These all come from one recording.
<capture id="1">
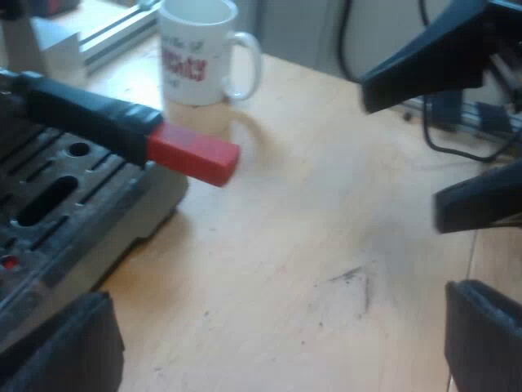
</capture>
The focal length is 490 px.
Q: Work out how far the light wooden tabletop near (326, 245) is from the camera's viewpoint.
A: 42.8 centimetres
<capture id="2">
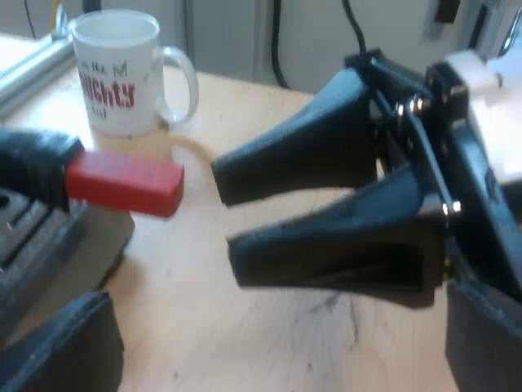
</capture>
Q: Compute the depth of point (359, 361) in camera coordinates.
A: 32.4 centimetres
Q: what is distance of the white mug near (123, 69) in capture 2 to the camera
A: 45.7 centimetres
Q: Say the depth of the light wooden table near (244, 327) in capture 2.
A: 33.9 centimetres
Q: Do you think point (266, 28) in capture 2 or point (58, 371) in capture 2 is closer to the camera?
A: point (58, 371) in capture 2
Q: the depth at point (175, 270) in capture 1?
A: 38.9 centimetres
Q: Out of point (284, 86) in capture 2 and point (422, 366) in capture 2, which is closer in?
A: point (422, 366) in capture 2
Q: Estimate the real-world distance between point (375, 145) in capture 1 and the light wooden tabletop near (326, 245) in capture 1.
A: 16.7 centimetres
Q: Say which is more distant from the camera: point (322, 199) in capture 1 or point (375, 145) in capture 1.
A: point (375, 145) in capture 1
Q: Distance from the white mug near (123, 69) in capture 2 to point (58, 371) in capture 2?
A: 41.0 centimetres
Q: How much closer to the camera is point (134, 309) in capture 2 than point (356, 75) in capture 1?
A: 99.0 centimetres
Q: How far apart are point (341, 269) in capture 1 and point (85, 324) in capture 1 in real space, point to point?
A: 32.6 centimetres
